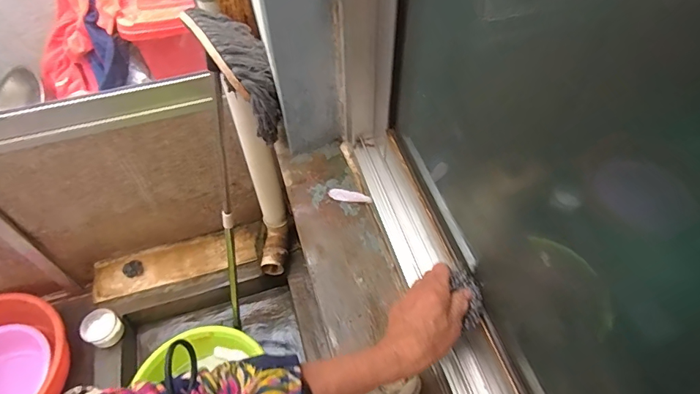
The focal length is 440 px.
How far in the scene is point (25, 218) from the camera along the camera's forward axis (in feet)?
4.047

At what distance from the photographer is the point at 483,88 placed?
1554 millimetres

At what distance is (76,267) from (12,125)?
2.076 feet

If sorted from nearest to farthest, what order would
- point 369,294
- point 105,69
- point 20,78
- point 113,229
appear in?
point 369,294 → point 113,229 → point 105,69 → point 20,78

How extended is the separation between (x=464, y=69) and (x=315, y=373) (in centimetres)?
133.9

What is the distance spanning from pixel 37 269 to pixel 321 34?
53.45 inches

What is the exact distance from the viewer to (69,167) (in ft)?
3.756

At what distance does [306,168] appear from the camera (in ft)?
2.501

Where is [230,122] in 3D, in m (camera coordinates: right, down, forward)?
(-0.322, -0.200, 1.177)

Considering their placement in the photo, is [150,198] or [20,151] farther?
[150,198]

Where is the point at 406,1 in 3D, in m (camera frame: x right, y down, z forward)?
(0.064, -0.222, 0.497)

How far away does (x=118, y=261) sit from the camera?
4.829 feet

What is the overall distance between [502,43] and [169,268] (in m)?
1.337

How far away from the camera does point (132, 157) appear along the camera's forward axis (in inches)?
46.73

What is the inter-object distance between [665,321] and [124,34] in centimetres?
175.2

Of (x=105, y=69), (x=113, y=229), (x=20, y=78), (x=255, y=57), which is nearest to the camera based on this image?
(x=255, y=57)

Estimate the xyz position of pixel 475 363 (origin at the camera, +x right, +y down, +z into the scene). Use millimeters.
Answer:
(150, 199, 523)

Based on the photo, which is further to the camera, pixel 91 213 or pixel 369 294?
pixel 91 213

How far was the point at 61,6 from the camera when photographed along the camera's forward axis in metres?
1.689

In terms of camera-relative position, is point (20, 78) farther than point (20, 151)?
Yes

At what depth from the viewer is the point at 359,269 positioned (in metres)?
0.640

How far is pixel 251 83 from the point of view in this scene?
0.682m

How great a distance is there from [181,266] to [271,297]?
1.031 ft
